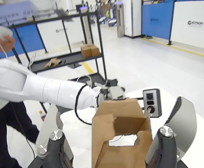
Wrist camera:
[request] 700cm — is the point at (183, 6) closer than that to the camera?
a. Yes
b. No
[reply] a
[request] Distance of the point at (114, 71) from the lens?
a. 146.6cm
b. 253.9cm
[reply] b
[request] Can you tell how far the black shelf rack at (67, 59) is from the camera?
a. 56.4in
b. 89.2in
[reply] a
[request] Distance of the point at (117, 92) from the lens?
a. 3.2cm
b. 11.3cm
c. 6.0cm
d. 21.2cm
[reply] d
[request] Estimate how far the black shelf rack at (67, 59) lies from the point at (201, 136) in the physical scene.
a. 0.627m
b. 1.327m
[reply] b
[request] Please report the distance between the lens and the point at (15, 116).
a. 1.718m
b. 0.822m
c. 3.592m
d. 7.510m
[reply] b
